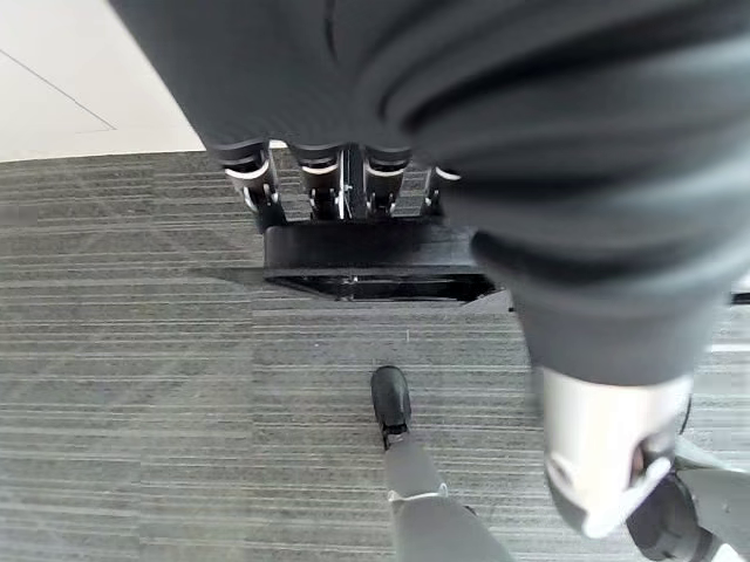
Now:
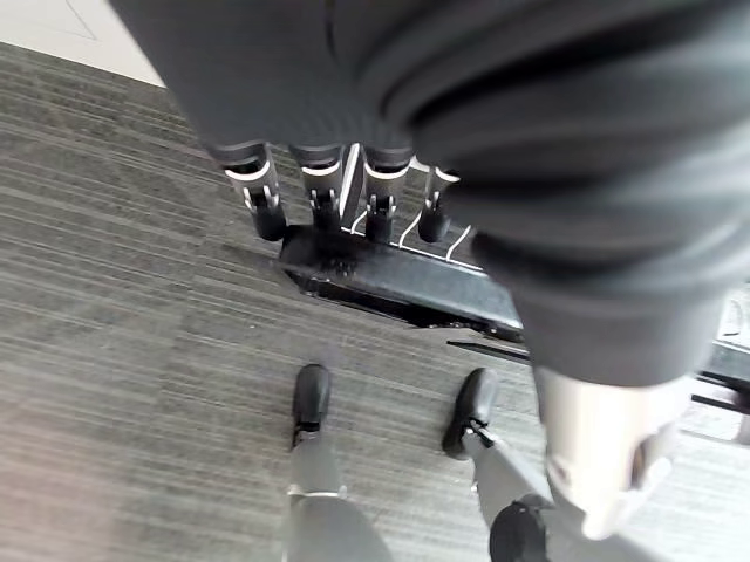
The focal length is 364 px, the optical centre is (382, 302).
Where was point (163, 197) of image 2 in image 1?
[208, 248]
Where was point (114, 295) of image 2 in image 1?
[192, 348]
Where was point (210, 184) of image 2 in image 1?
[244, 224]
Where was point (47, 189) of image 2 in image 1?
[115, 271]
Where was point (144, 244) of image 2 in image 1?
[204, 295]
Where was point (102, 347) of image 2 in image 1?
[194, 396]
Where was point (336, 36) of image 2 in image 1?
on the gripper
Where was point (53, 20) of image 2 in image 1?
[76, 123]
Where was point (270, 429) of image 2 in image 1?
[359, 439]
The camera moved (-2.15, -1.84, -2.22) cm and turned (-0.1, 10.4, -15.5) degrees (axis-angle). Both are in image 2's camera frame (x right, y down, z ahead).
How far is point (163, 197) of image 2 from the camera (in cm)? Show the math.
Match in image 1: (208, 248)
Lens distortion: small
Without the rotation = (208, 248) rotated by (0.1, -10.4, 15.5) degrees = (143, 183)
Disparity in x = 143 − 163 = -20 px
Pixels from centre = 143 − 382 = -239 px
Depth = (focal length × move right − pixels from centre × move ahead) / disparity = (364 × (-2.15) − (-239) × (-2.22)) / (-20) = (-782.6 − 530.58) / (-20) = -1313.18 / (-20) = 65.7 cm
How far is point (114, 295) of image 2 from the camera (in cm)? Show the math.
Match in image 1: (192, 348)
Lens distortion: small
Without the rotation = (192, 348) rotated by (0.1, -10.4, 15.5) degrees = (92, 284)
Disparity in x = 92 − 114 = -22 px
Pixels from centre = 92 − 382 = -290 px
Depth = (focal length × move right − pixels from centre × move ahead) / disparity = (364 × (-2.15) − (-290) × (-2.22)) / (-22) = (-782.6 − 643.8) / (-22) = -1426.4 / (-22) = 64.8 cm
